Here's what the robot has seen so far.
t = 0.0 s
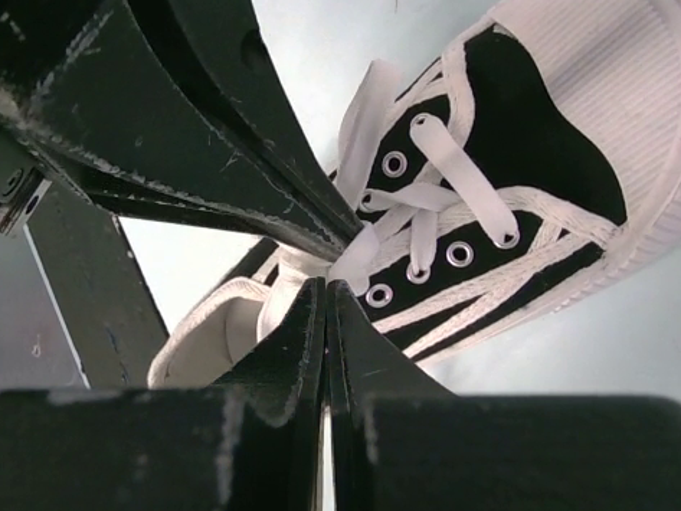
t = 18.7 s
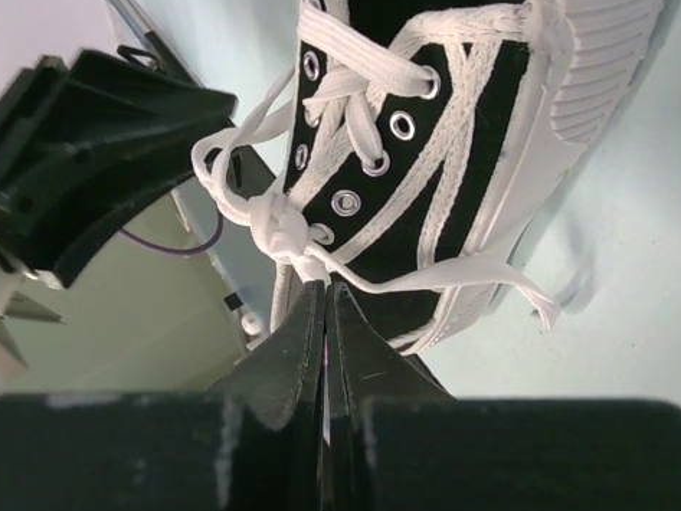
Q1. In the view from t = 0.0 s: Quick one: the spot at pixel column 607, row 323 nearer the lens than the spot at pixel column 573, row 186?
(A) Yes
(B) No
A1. B

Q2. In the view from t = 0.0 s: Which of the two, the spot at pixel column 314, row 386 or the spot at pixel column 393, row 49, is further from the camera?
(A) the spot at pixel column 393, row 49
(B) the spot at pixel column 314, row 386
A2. A

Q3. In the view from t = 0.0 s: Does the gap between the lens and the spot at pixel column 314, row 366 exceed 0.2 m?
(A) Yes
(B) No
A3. B

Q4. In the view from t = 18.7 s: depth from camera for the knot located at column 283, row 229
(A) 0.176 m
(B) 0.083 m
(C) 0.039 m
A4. A

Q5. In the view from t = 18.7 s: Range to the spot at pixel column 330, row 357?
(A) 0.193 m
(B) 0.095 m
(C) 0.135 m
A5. B

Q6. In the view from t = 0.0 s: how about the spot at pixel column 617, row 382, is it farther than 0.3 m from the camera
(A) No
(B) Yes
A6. A

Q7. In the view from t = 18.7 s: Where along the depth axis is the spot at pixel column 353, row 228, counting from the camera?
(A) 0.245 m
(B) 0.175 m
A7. B

